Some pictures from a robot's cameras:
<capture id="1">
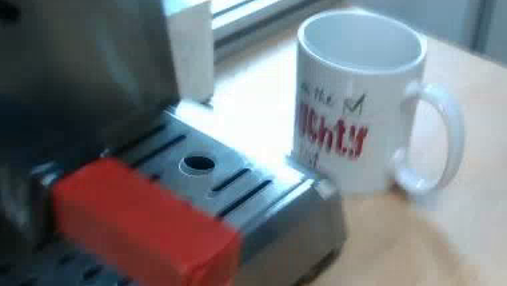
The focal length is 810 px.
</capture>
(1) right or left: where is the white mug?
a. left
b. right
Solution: b
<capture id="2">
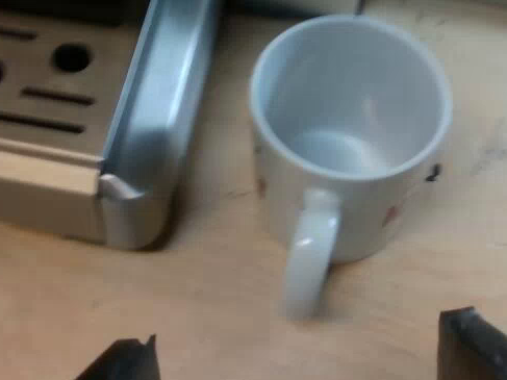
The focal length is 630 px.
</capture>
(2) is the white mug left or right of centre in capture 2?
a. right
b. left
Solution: a
